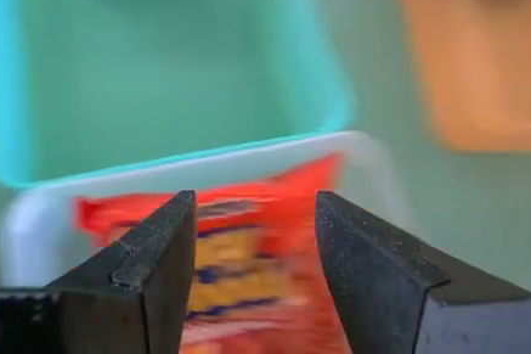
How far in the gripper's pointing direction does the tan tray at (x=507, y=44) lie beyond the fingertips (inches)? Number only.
10
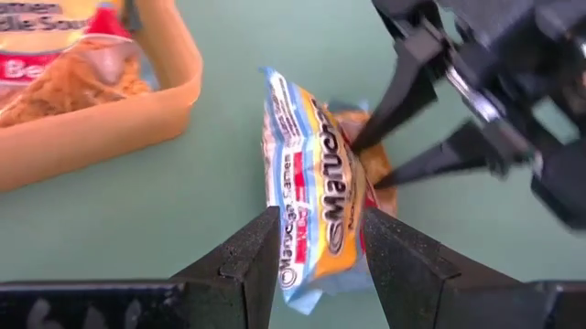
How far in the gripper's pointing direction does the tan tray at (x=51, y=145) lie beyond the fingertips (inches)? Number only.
2
